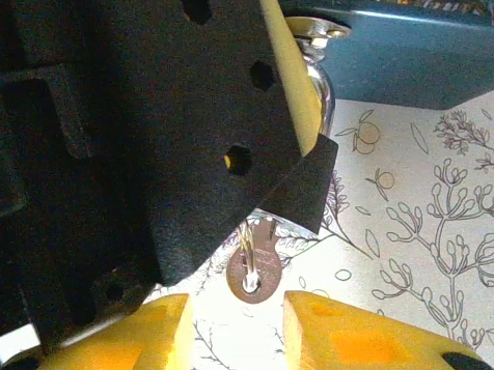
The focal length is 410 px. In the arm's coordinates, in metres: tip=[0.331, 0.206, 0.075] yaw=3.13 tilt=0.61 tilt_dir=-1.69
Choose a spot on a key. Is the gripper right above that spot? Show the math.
Key: pixel (254, 272)
Where the gripper would land: (225, 279)
Gap right in the image ≈ 0.012 m
Gap up in the image ≈ 0.002 m
Image right, in the arm's axes = (cos(yaw), sin(yaw)) = (cos(3.13), sin(3.13)) = (-1.000, 0.012)
Image up, in the arm's axes = (-sin(yaw), cos(yaw)) = (-0.012, -1.000)
Move = gap right × image right + gap up × image up = 0.012 × (-1.000, 0.012) + 0.002 × (-0.012, -1.000) = (-0.012, -0.002) m
Goal = tip + move = (0.331, 0.206) + (-0.012, -0.002) = (0.319, 0.204) m
Length of the move = √((-0.012)² + (-0.002)²) = 0.012 m
Lined up (within 0.02 m)? 0.012 < 0.02, so yes
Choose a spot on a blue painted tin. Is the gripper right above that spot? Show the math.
Blue painted tin: pixel (417, 55)
Where the gripper would land: (225, 279)
Gap right in the image ≈ 0.052 m
Gap up in the image ≈ 0.066 m
Image right, in the arm's axes = (cos(yaw), sin(yaw)) = (cos(3.13), sin(3.13)) = (-1.000, 0.012)
Image up, in the arm's axes = (-sin(yaw), cos(yaw)) = (-0.012, -1.000)
Move = gap right × image right + gap up × image up = 0.052 × (-1.000, 0.012) + 0.066 × (-0.012, -1.000) = (-0.053, -0.065) m
Goal = tip + move = (0.331, 0.206) + (-0.053, -0.065) = (0.278, 0.141) m
Length of the move = √((-0.053)² + (-0.065)²) = 0.084 m
Lined up (within 0.02 m)? 0.084 ≥ 0.02, so no
